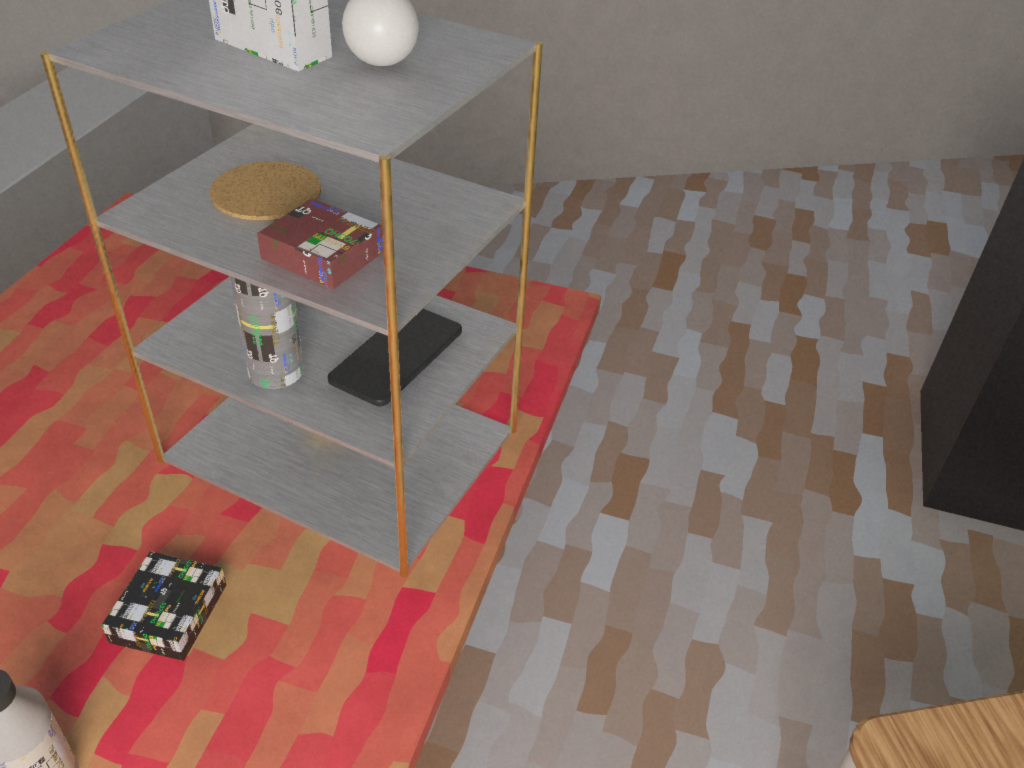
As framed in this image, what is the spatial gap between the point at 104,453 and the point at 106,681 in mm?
294

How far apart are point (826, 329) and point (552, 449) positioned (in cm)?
89.1

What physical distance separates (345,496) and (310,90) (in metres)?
0.454

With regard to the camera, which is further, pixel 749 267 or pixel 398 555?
pixel 749 267

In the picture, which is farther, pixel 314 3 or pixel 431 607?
pixel 431 607

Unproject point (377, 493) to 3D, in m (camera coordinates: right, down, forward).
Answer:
(-0.144, 0.118, 1.021)

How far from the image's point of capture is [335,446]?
3.511ft

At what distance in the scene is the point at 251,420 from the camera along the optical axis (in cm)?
109.5

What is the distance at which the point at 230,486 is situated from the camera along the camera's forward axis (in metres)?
1.018

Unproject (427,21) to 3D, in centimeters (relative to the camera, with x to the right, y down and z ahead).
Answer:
(-7.4, -31.7, 83.0)

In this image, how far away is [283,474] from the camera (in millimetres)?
1035

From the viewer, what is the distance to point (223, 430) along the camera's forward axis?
3.547 ft

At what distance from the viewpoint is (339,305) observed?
2.520 ft

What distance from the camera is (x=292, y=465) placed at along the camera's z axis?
3.430 ft

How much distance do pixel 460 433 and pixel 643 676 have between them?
2.777 feet

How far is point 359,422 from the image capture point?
884 mm

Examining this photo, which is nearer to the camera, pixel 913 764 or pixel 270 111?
pixel 270 111

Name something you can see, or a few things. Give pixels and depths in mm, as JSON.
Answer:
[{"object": "box", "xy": [321, 243], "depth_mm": 785}, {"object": "phone", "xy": [415, 357], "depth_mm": 945}]
